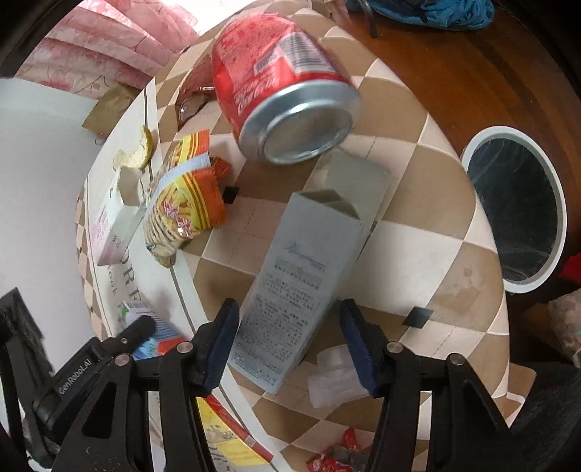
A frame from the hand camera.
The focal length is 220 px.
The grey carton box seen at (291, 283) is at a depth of 9 centimetres.
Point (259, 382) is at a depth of 10 centimetres.
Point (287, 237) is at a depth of 10 centimetres.
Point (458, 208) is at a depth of 9 centimetres.
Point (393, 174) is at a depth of 11 centimetres.
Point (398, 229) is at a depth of 11 centimetres.
